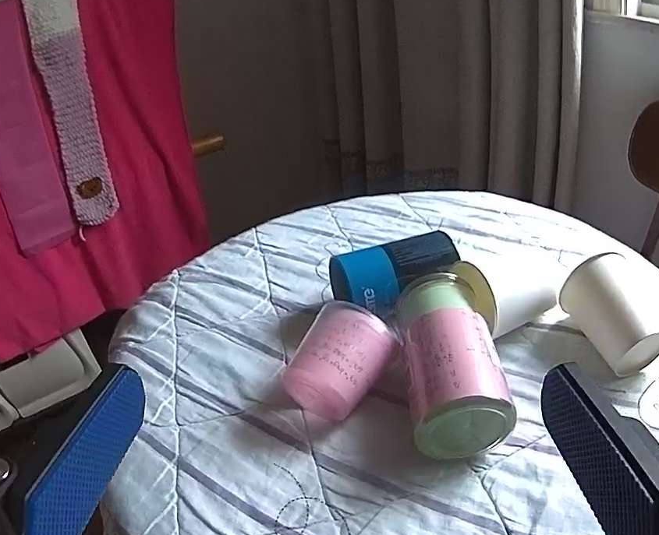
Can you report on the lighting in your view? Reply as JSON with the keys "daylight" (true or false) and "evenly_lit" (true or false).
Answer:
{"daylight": true, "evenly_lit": false}
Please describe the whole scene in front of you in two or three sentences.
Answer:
A round table covered with a quilted, striped pale cloth holds several cups and cylindrical containers, including pink, white, and blue-and-black ones. Behind it hang a grey-brown curtain and a bright red-pink cloth with a knitted strip over it. Two dark gripper fingers with blue textured pads reach in from the lower sides.
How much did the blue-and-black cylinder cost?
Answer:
Can't tell from the photo.
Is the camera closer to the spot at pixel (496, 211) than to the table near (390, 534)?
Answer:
No
